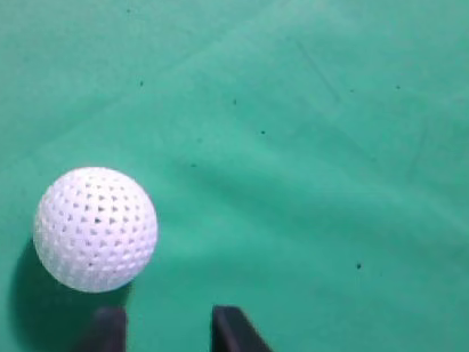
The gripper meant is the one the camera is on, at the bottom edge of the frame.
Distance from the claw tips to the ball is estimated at 2 inches.
